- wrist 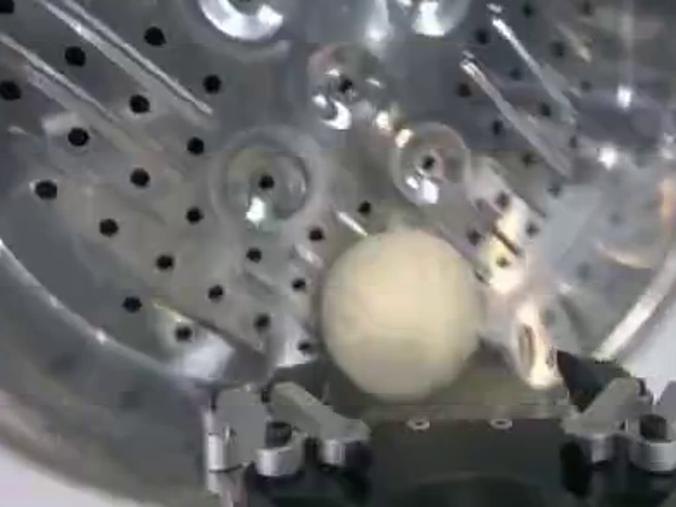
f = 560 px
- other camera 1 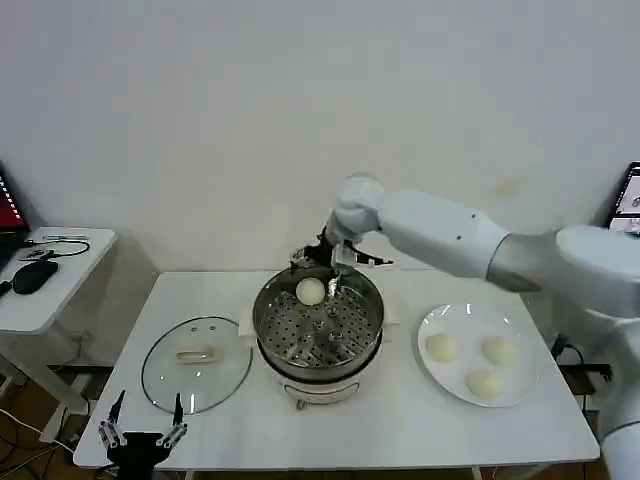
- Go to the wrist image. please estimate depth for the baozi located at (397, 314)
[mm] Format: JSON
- {"value_mm": 226}
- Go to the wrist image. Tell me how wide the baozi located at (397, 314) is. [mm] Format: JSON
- {"value_mm": 68}
